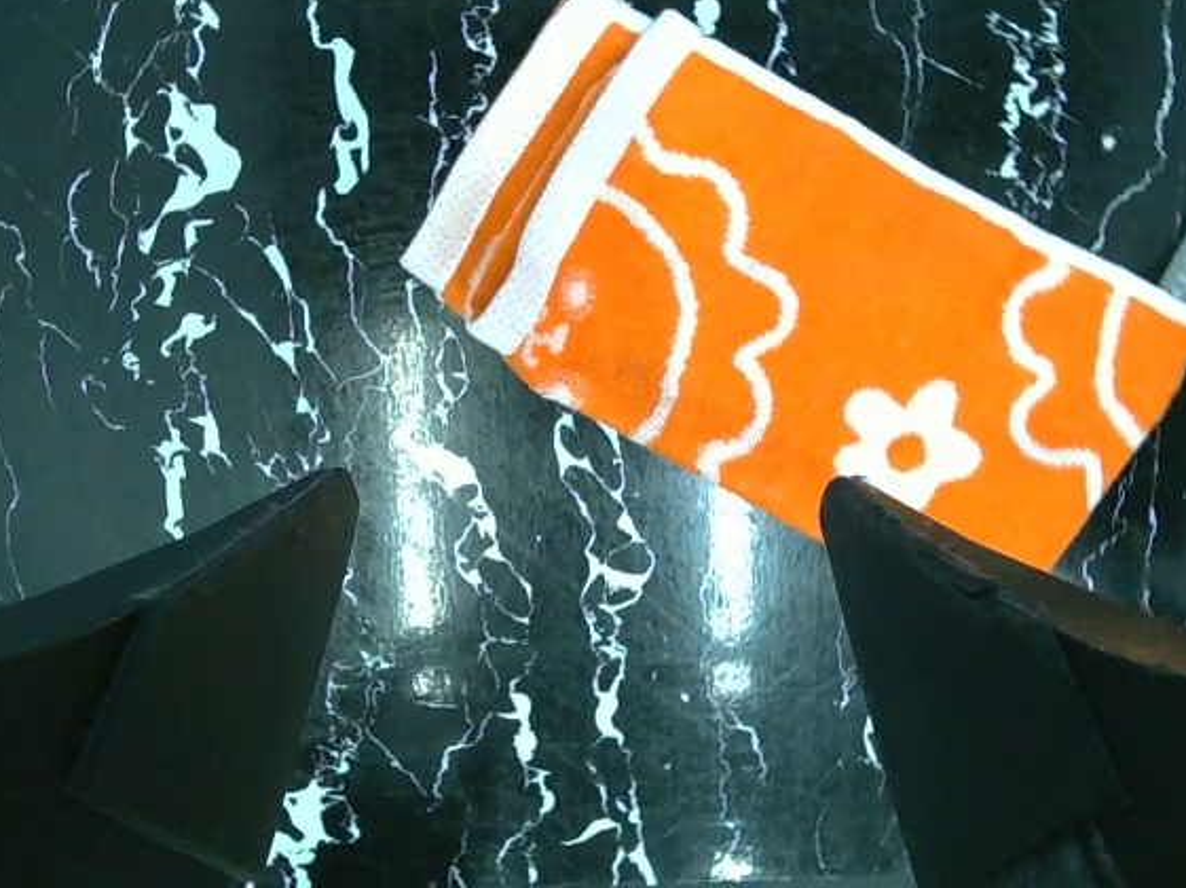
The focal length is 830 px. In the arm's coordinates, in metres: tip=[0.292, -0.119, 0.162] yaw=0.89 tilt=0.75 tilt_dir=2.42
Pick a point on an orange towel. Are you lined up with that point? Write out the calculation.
Orange towel: at (707, 263)
Going straight down, the gripper lands at: (579, 398)
Error right in the image ≈ 0.043 m
Error up in the image ≈ 0.046 m
Image right, in the arm's axes = (cos(yaw), sin(yaw)) = (cos(0.89), sin(0.89)) = (0.629, 0.777)
Image up, in the arm's axes = (-sin(yaw), cos(yaw)) = (-0.777, 0.629)
Move = error right * image right + error up * image up = 0.043 * (0.629, 0.777) + 0.046 * (-0.777, 0.629) = (-0.009, 0.062) m
New position = tip + move = (0.292, -0.119) + (-0.009, 0.062) = (0.283, -0.057) m
Distance to move = sqrt((-0.009)^2 + 0.062^2) = 0.063 m
Lined up (within 0.02 m)? 0.063 >= 0.02, so no
